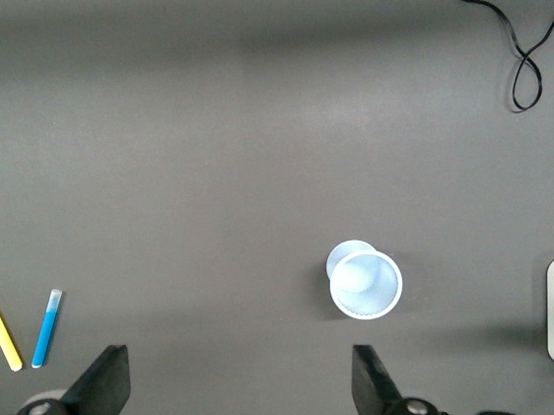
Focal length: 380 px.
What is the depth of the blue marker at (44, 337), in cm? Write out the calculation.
Actual span ≈ 13.3 cm
Opposite edges: (36, 368), (57, 289)
Span in the image = √((57 - 36)² + (368 - 289)²) = 82 px
Distance = focal length × actual span / span in the image = 380 × 13.3 / 82 = 61.6 cm
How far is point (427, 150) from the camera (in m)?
0.55
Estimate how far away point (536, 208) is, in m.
0.56
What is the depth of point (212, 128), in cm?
56.5
